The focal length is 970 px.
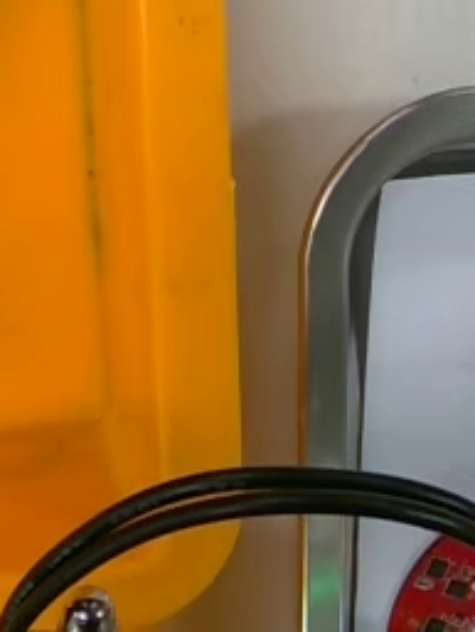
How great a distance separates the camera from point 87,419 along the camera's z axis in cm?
25.7

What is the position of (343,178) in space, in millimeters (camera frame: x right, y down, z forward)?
(23, -31, 223)

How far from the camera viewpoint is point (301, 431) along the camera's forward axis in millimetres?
240

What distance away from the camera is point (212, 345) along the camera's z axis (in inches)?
7.48

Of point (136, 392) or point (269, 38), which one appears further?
point (269, 38)

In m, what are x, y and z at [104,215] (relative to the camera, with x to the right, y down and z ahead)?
(-0.034, -0.025, 0.242)

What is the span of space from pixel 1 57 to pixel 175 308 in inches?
3.36

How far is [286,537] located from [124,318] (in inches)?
3.72

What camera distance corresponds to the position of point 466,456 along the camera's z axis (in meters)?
0.28

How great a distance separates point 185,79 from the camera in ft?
0.57

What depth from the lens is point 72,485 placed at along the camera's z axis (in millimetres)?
230

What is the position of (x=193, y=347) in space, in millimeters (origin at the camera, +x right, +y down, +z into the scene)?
(-9, 6, 189)

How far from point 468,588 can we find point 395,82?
0.15m

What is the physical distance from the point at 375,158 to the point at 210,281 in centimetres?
5.9

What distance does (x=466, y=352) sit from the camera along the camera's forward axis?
27.4 cm

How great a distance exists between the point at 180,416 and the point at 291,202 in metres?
0.08

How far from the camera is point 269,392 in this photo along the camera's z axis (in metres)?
0.27

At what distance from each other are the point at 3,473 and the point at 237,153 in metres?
0.10

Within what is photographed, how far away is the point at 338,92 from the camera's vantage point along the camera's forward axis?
0.25 m
